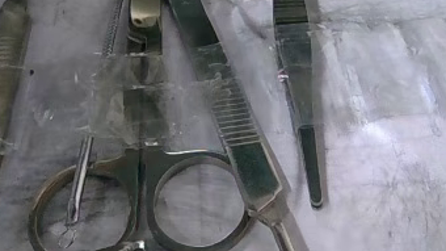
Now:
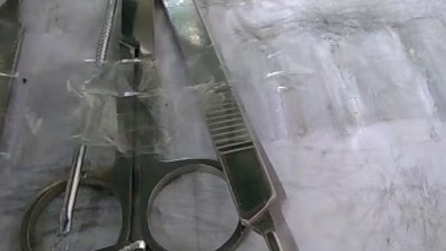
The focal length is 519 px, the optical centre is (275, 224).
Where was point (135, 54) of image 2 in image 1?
[142, 48]
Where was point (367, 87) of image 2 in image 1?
[371, 83]
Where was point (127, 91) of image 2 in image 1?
[134, 84]
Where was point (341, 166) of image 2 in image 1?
[344, 160]
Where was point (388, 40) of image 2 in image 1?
[391, 37]
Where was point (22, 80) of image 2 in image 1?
[30, 72]
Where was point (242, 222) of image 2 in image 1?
[248, 213]
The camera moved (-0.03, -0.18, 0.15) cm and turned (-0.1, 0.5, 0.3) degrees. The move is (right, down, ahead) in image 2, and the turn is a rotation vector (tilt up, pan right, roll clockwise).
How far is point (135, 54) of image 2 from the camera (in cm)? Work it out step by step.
In image 1: (142, 48)
Lens distortion: small
Corrected for the turn = (142, 48) rotated by (0.1, -0.5, -0.3) degrees = (136, 47)
Parallax in y = 47 - 54 = -7 px, too small to triangulate
Depth by eye ≈ 14.2 cm
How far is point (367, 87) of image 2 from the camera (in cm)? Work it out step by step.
In image 1: (371, 83)
Lens distortion: small
Corrected for the turn = (371, 83) rotated by (0.1, -0.5, -0.3) degrees = (366, 82)
Parallax in y = 82 - 87 = -5 px, too small to triangulate
Depth by eye ≈ 14.1 cm
